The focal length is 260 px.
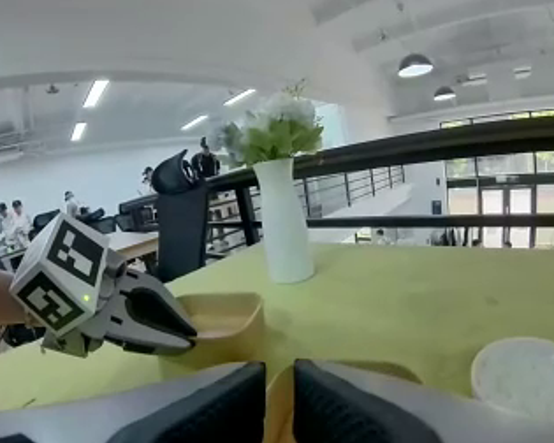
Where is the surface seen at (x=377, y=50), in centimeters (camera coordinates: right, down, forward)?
(200.0, -346.5, 465.7)

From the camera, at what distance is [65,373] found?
0.296 m

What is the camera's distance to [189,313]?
416 mm

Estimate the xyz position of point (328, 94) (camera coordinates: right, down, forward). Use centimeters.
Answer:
(89.3, -225.5, 440.7)

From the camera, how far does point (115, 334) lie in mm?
226

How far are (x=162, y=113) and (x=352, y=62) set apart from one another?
3.956 metres

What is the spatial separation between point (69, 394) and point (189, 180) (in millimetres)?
911

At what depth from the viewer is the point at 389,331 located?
0.304 meters

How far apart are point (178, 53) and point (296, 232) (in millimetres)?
2948

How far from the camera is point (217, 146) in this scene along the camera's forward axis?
47.5 cm

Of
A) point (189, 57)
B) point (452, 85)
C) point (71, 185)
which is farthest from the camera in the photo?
point (452, 85)

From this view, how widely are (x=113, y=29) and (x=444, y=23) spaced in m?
5.029

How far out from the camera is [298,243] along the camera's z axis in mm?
507

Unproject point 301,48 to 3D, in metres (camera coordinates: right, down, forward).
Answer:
(0.388, -2.789, 3.855)

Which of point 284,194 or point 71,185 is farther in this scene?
point 71,185

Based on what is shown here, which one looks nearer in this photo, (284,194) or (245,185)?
(284,194)

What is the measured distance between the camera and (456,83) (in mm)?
4779

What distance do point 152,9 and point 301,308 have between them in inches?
128.72

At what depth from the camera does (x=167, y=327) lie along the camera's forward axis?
29.3 cm

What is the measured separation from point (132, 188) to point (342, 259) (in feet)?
17.627

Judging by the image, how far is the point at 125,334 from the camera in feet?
0.766

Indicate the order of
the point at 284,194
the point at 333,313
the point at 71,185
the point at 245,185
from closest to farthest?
the point at 333,313 → the point at 284,194 → the point at 245,185 → the point at 71,185

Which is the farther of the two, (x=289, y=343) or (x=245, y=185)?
(x=245, y=185)
